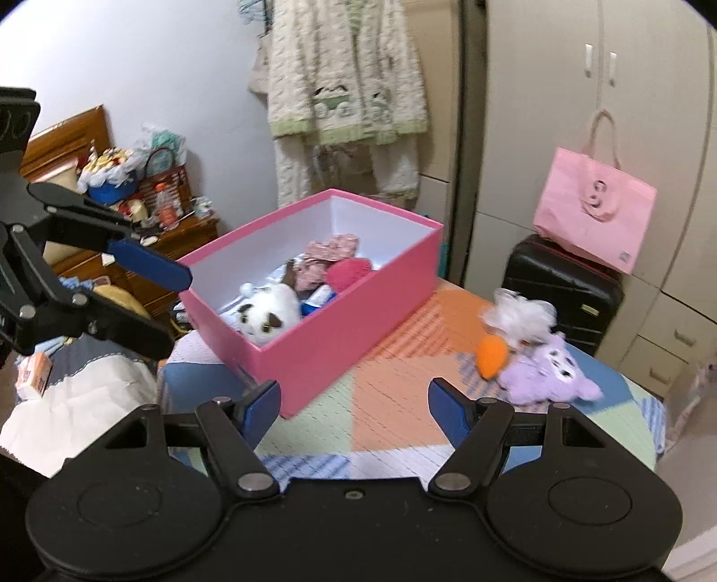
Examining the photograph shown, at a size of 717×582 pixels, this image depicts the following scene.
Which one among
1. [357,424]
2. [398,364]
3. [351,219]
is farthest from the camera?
[351,219]

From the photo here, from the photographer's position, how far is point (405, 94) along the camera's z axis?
950mm

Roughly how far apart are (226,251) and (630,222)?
912 millimetres

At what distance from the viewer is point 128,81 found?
86.0cm

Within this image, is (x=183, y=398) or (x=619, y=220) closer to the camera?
(x=183, y=398)

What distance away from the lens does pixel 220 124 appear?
4.103 ft

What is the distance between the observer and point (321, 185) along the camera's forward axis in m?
1.53

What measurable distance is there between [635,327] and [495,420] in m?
1.17

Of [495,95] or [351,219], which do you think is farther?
[495,95]

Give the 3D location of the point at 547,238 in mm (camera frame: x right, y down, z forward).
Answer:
(553, -204, 821)

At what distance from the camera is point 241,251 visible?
432 millimetres

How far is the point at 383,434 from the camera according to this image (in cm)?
31.1

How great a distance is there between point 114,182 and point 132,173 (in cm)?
9.6

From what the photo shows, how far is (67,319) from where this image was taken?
0.325 feet

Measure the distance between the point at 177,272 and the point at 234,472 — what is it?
162mm

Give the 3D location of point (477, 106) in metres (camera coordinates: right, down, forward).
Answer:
(0.414, -0.682, 0.906)

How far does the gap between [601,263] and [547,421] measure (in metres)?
0.89

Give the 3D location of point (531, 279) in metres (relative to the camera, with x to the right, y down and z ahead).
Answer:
(0.488, -0.085, 0.821)

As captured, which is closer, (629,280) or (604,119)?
(604,119)

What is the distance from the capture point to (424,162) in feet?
4.04

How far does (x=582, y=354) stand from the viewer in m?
0.37

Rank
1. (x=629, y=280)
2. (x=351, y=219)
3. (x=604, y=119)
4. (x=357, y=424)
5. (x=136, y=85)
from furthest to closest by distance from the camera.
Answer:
1. (x=136, y=85)
2. (x=629, y=280)
3. (x=604, y=119)
4. (x=351, y=219)
5. (x=357, y=424)

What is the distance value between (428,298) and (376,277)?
16.1 cm
